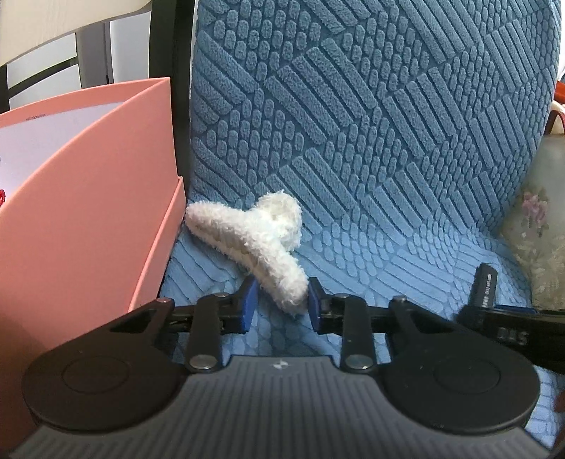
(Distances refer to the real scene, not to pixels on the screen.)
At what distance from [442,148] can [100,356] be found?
0.863 ft

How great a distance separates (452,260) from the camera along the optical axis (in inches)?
8.64

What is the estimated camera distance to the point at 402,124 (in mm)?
189

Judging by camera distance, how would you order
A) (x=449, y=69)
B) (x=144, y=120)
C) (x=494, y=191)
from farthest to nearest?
(x=494, y=191), (x=449, y=69), (x=144, y=120)

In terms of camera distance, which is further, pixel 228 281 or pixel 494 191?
pixel 494 191

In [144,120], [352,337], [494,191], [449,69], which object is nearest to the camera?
[352,337]

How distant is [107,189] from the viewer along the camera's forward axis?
100 mm

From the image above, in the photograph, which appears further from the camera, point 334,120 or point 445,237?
point 445,237

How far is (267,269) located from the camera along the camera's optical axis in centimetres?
16.1

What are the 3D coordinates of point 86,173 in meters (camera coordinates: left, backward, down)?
(0.078, -0.083, -0.020)

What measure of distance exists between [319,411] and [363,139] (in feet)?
0.632

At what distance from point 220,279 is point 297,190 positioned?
0.092 m

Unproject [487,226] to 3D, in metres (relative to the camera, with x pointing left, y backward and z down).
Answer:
(-0.245, -0.249, 0.004)

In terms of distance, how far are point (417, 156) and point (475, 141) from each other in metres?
0.070

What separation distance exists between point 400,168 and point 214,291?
0.180 metres

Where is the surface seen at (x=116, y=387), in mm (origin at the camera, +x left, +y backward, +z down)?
(39, -43, 38)

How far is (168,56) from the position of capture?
15.7 centimetres

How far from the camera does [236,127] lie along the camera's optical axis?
0.617 ft

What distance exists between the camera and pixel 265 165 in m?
0.204

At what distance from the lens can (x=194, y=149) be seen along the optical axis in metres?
0.198

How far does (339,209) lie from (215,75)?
147mm

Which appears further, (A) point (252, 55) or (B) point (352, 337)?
(A) point (252, 55)

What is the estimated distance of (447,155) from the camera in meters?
0.203
